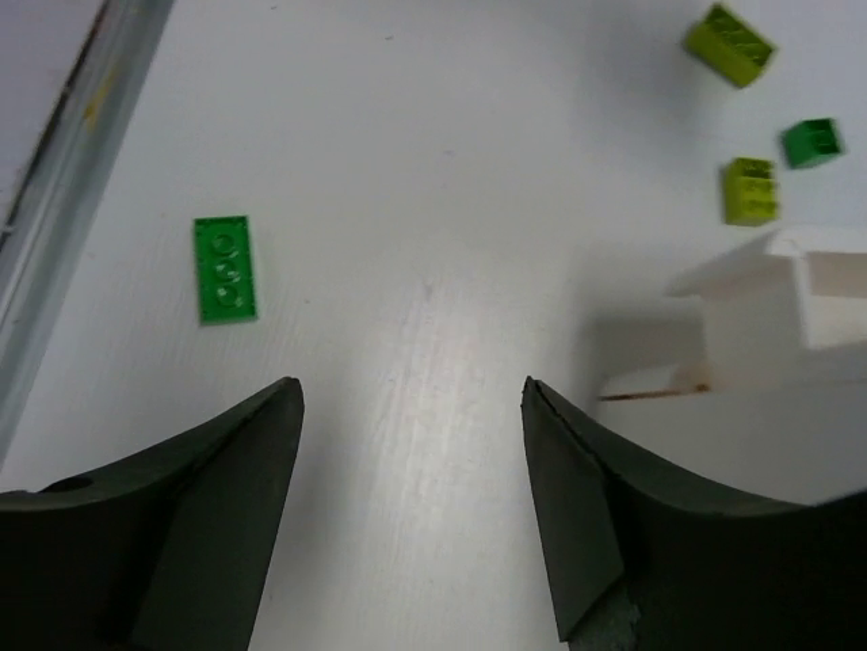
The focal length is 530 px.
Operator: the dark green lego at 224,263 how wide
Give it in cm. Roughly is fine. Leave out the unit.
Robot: 3
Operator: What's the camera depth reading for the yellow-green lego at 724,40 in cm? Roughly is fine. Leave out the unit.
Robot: 42
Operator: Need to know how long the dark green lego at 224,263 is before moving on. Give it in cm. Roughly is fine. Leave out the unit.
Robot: 6
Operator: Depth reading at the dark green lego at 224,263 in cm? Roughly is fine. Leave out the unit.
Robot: 32
